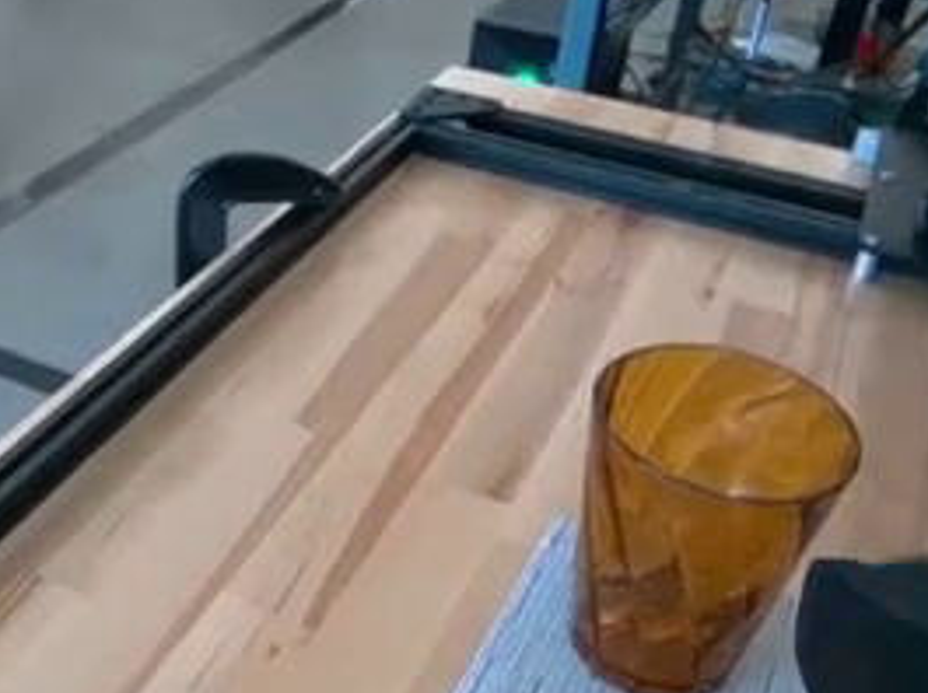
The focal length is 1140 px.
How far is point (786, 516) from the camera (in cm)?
37.3
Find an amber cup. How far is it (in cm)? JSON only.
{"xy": [723, 460], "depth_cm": 44.4}
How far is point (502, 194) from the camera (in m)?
0.799
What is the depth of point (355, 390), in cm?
60.6
